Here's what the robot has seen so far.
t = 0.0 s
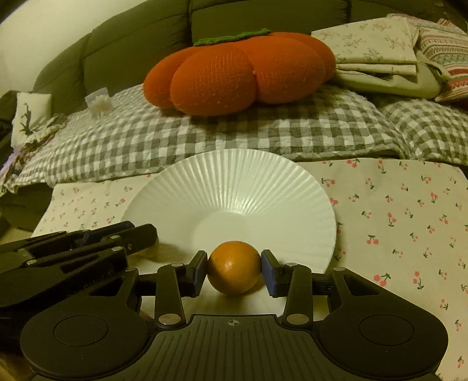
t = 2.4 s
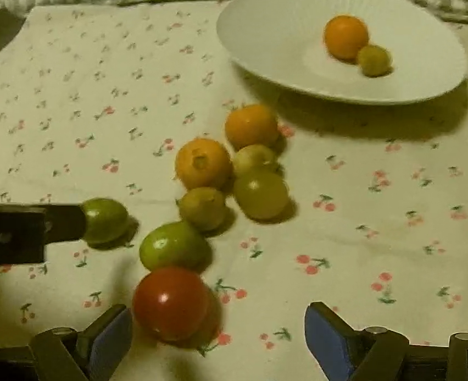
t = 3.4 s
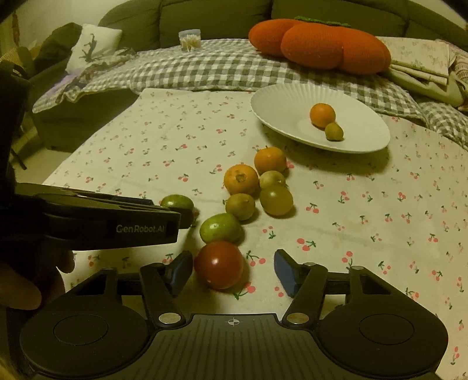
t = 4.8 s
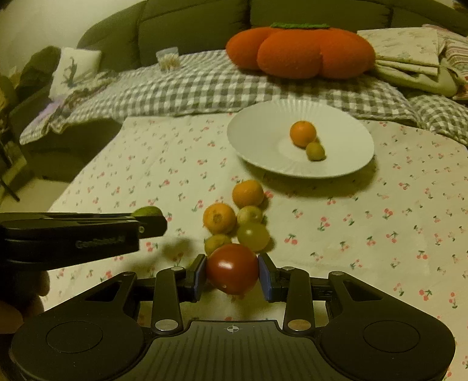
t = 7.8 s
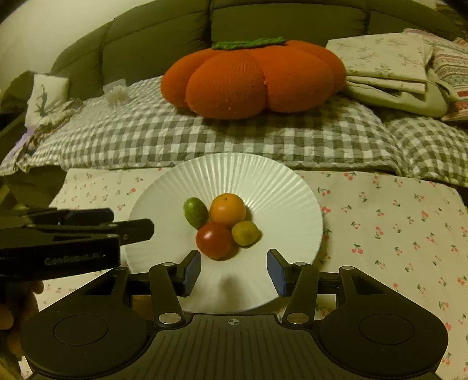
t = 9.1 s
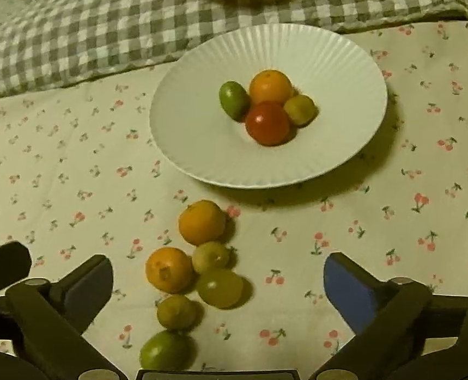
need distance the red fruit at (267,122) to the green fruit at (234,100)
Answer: About 4.6 cm.
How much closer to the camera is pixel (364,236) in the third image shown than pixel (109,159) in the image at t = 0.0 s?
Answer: 16.4 cm.
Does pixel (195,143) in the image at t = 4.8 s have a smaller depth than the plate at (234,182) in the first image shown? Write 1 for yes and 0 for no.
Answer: 0
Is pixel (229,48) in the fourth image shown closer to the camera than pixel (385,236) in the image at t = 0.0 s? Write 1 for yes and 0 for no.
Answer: 0
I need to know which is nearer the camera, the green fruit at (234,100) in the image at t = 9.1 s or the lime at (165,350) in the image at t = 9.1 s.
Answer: The lime.
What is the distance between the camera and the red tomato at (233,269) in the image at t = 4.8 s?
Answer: About 12.0 cm.
